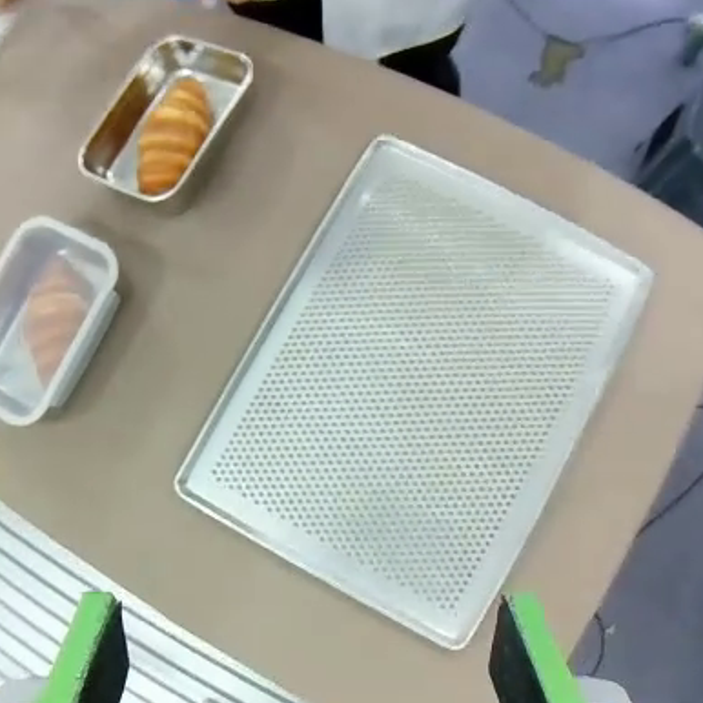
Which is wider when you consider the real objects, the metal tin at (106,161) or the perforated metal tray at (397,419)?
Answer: perforated metal tray
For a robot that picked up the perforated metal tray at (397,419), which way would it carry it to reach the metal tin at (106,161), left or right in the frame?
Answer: left
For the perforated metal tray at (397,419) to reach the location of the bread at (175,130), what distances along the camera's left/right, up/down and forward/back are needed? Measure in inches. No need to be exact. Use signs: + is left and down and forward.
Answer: [8, -11, 0]
